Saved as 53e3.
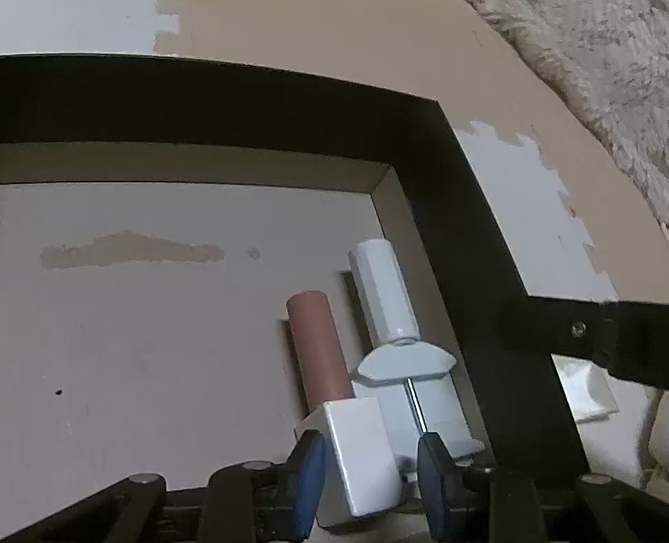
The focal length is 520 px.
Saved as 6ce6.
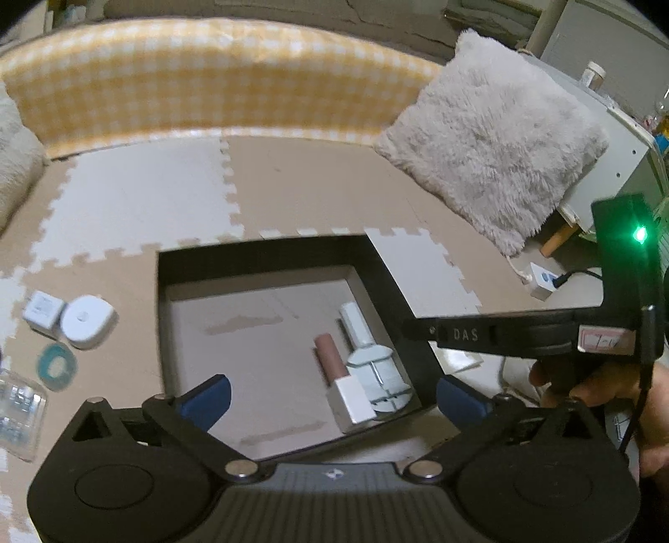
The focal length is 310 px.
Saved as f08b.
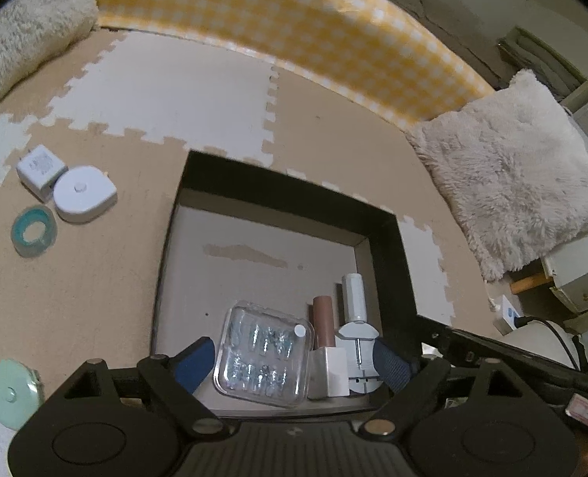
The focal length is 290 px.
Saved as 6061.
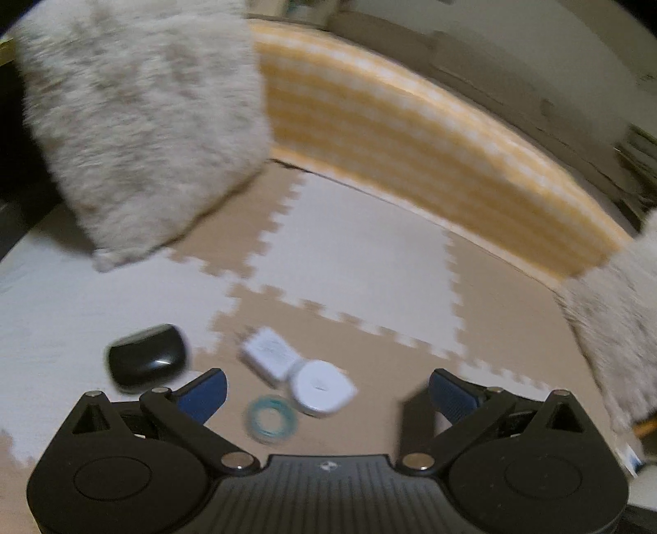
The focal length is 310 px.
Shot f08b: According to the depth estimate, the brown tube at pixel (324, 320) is 0.23 m from the camera.
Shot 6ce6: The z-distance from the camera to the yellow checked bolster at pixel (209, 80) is 0.38 m.
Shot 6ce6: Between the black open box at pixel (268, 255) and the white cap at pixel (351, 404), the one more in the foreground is the white cap.
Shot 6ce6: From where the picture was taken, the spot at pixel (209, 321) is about 0.27 m away.
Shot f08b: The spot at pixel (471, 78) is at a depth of 0.45 m.
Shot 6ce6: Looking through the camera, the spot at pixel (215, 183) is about 0.40 m away.
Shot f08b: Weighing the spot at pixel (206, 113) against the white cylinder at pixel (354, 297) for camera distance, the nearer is the white cylinder at pixel (354, 297).
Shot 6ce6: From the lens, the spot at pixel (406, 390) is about 0.26 m away.
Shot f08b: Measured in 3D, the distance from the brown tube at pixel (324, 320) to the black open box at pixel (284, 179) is 0.12 m.
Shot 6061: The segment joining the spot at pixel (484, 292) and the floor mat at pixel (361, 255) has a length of 0.23 m.
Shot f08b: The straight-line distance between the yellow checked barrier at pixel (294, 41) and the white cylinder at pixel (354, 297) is 0.45 m.
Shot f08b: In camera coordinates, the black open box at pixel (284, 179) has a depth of 0.23 m.
